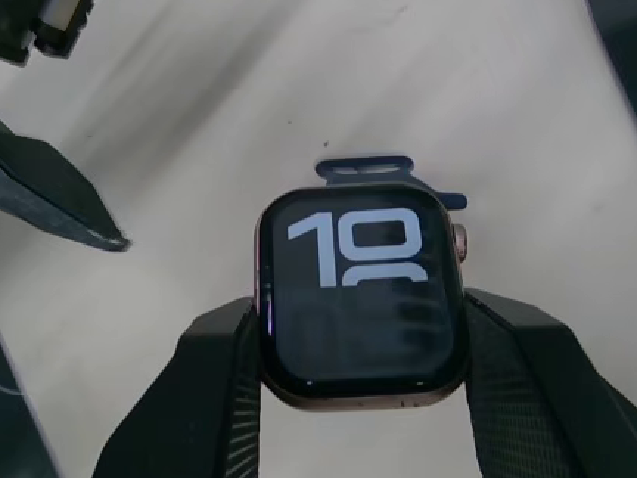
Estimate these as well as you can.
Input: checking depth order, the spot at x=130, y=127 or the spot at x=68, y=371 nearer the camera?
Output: the spot at x=68, y=371
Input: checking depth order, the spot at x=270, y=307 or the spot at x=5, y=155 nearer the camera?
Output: the spot at x=270, y=307
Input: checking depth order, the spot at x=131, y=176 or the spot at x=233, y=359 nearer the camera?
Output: the spot at x=233, y=359
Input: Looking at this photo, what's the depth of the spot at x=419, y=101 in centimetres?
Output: about 21.7 centimeters
